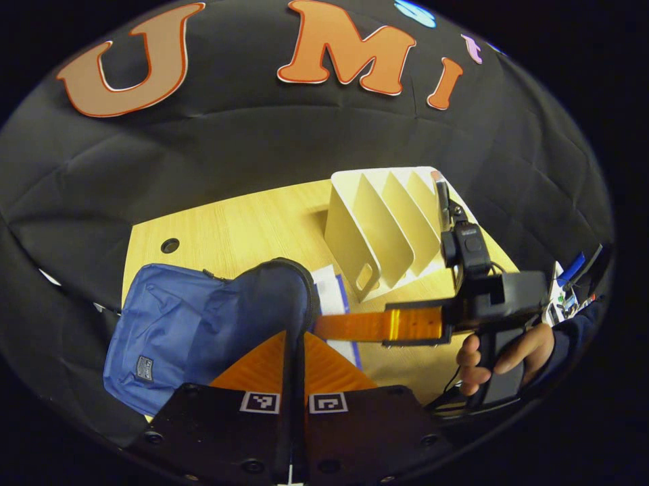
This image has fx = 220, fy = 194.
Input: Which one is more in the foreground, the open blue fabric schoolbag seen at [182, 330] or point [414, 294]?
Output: The open blue fabric schoolbag seen at [182, 330].
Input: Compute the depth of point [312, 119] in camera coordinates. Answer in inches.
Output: ~19.3 in.
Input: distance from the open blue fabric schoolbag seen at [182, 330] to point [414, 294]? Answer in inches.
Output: ~19.9 in.
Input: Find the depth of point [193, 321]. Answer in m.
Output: ~0.286 m.
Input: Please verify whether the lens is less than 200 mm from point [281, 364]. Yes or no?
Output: Yes.
